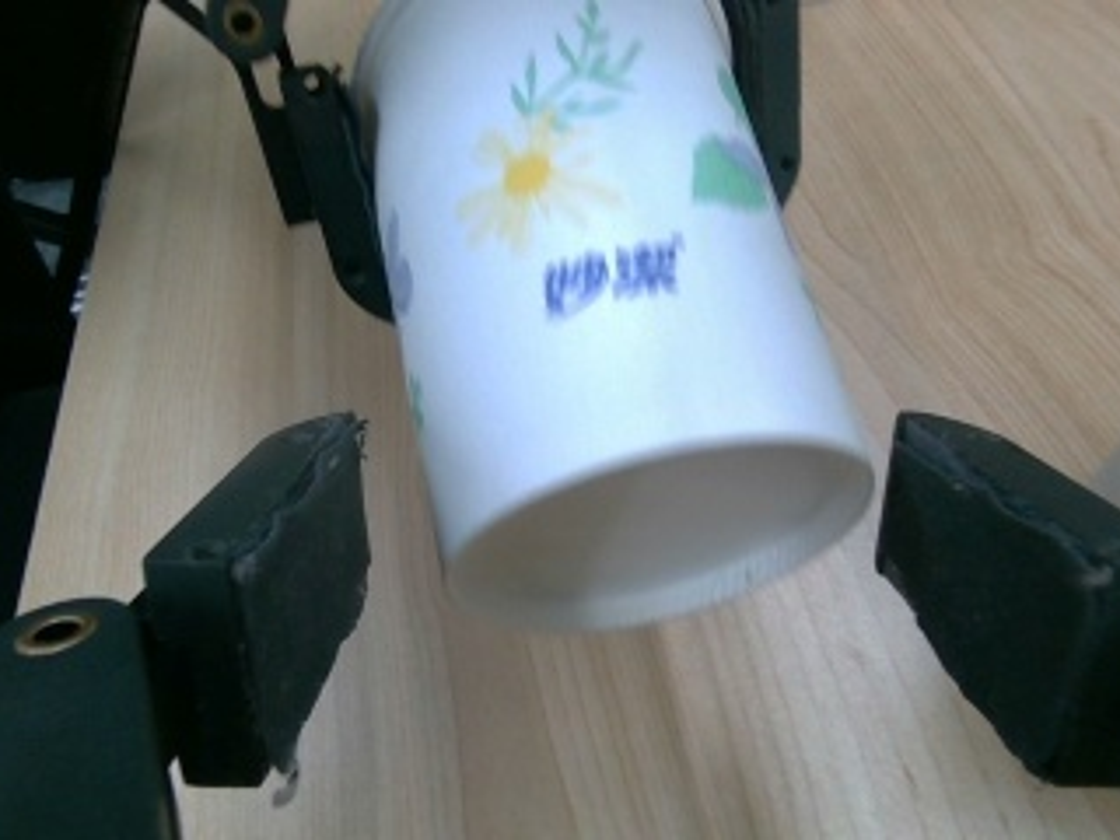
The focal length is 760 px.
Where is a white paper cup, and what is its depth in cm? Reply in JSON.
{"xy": [649, 467], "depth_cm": 8.1}
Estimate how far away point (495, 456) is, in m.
0.085
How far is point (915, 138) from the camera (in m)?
0.256
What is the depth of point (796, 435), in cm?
8.2
